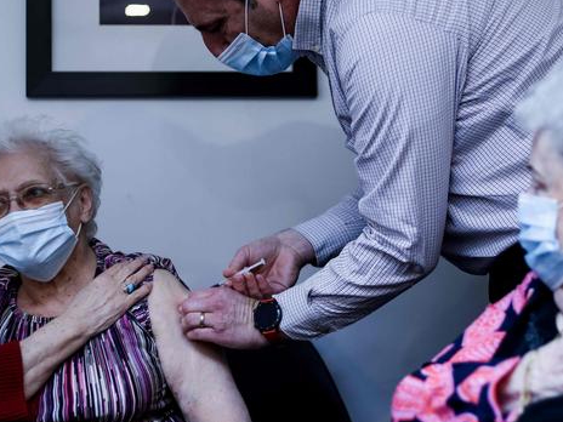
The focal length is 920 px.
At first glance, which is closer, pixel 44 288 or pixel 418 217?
pixel 418 217

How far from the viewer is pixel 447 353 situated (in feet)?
4.81

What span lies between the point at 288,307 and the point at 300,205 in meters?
0.92

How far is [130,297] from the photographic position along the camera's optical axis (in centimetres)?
199

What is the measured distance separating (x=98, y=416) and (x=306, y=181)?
107 cm

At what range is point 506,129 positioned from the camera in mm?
1750

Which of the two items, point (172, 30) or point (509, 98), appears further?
point (172, 30)

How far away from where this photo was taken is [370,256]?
1.73m

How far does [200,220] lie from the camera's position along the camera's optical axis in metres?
2.67

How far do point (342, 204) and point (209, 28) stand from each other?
55cm

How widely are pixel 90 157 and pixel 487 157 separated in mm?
923

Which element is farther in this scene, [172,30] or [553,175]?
[172,30]

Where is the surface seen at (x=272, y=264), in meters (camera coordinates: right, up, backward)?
(-0.02, -0.12, -2.13)

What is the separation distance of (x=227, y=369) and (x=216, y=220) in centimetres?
79

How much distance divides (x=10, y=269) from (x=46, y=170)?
0.88ft

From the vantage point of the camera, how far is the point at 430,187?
1.67m

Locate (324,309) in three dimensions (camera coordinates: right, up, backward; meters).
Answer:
(0.08, -0.19, -1.78)

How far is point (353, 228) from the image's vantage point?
7.23 feet

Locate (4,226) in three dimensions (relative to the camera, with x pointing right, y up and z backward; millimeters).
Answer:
(-603, -33, -2009)

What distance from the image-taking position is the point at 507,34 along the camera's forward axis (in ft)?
5.68

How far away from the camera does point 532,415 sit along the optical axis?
3.95ft

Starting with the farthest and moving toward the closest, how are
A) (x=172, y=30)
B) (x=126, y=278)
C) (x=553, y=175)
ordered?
(x=172, y=30)
(x=126, y=278)
(x=553, y=175)

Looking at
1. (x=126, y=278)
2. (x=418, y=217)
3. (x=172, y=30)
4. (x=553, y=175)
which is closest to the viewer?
(x=553, y=175)
